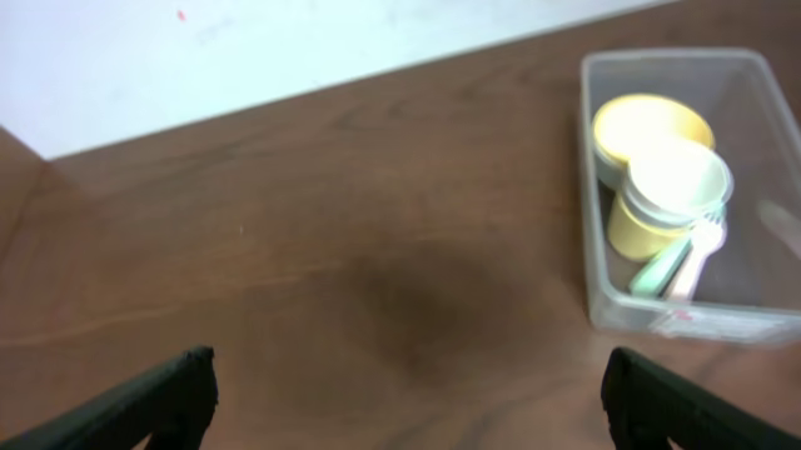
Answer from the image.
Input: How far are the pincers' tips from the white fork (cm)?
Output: 44.8 centimetres
